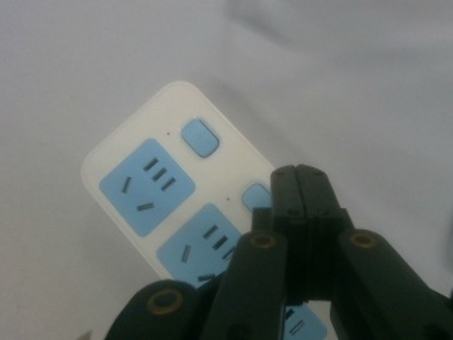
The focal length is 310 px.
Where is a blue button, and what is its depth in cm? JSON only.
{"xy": [198, 136], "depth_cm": 14.3}
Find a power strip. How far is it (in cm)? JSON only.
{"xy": [176, 173], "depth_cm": 14.1}
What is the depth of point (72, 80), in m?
0.183
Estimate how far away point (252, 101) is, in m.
0.177
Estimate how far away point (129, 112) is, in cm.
17.8
